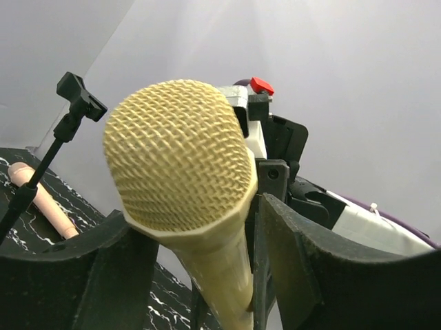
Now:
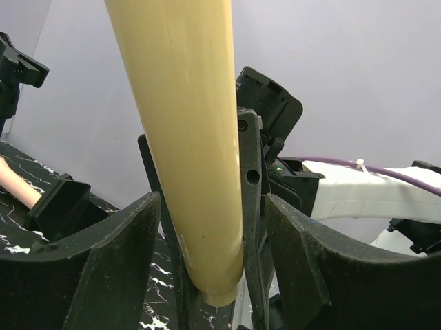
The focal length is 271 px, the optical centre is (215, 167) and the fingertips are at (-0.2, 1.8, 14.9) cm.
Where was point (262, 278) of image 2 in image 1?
[266, 300]
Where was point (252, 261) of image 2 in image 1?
[259, 286]
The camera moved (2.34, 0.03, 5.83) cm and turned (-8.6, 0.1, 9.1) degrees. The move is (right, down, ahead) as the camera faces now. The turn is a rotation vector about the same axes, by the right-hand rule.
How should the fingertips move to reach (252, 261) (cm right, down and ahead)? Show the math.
In image 1: (259, 286)
Lens distortion: small
Without the rotation = (259, 286) rotated by (8.6, -0.1, -9.1) degrees = (271, 232)
Disparity in y = 232 - 261 = -29 px
Pixels from centre = 232 - 167 = 65 px
Depth = (focal length * move down - pixels from centre * move ahead) / disparity = (271 * 0.03 - 65 * 5.83) / (-29) = (8.13 - 378.95) / (-29) = -370.82 / (-29) = 12.8 cm
Right of the camera = (x - centre x) * depth / focal length = (252 - 215) * 12.8 / 271 = 1.7 cm
Down from the camera = (y - centre y) * depth / focal length = (261 - 167) * 12.8 / 271 = 4.4 cm
Offset = (right, down, depth) - fingertips = (1.7, 4.4, 12.8) - (-0.2, 1.8, 14.9) = (1.9, 2.6, -2.1) cm
Between the fingers? maybe
